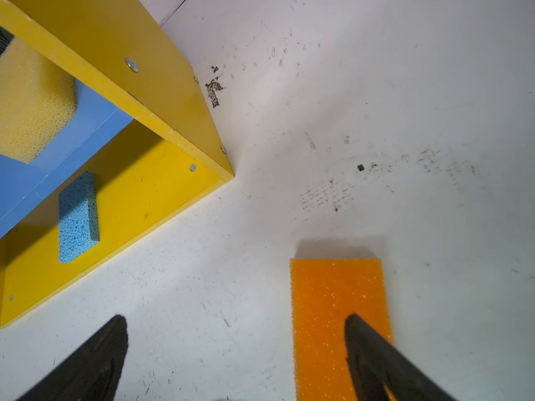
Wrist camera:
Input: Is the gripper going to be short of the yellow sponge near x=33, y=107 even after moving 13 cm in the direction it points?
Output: No.
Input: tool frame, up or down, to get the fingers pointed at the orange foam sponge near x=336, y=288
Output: Down.
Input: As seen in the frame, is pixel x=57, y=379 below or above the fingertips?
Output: Below.
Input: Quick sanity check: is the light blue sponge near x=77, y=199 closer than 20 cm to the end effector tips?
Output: No.
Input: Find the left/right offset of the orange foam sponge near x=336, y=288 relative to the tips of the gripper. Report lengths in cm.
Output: 7.7 cm to the right.
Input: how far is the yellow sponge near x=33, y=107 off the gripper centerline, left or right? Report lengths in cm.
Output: 14.1 cm to the left.
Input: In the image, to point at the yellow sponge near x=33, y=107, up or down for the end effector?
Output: Up.
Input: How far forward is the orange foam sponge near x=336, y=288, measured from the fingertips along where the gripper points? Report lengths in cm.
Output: 6.5 cm.
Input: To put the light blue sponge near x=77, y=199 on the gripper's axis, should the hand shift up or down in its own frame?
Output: Down.
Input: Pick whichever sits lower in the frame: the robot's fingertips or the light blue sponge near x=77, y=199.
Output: The robot's fingertips.
